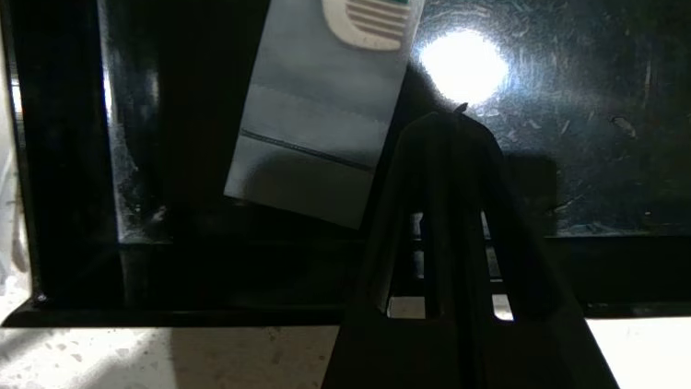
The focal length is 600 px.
Between the spot at column 689, row 277 and the spot at column 142, row 210, which is at greater depth? Reply in plain English. The spot at column 142, row 210 is more distant.
Between the spot at column 142, row 210 and the spot at column 169, row 163, how far is it (centimeters)? Reply in plain English. Around 1.7 centimeters.
Camera distance of the spot at column 191, row 69 (centimeters)? Reply in plain English. Roughly 17.3 centimeters.
What distance is the spot at column 169, row 163 from the camera at (centimeters)? Reply in plain English. 18.0 centimeters.
What's the distance to the comb packet at pixel column 348, row 36 from the camera position (centimeters)? Reply in plain English. The camera is 16.1 centimeters from the comb packet at pixel column 348, row 36.
Quick one: depth of the spot at column 65, row 157 (centimeters)? Reply in plain English. The spot at column 65, row 157 sits about 15.8 centimeters away.
Would you say the spot at column 294, row 58 sits under 8.8 centimeters away from the camera? nope
Please report the distance between the lens and the spot at column 524, row 94. Use centimeters. Reply in plain English. The camera is 16.9 centimeters from the spot at column 524, row 94.
